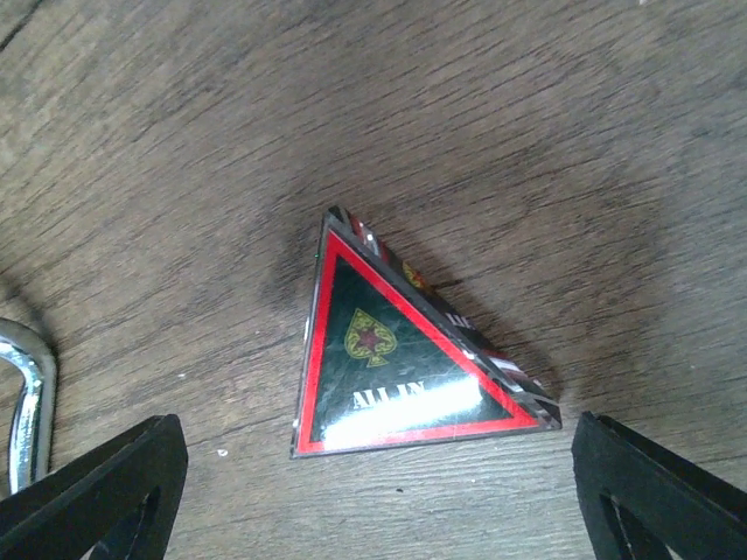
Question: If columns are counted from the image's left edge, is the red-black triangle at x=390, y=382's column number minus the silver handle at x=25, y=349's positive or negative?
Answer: positive

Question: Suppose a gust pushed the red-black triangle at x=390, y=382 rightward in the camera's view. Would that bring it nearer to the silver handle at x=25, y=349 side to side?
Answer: no

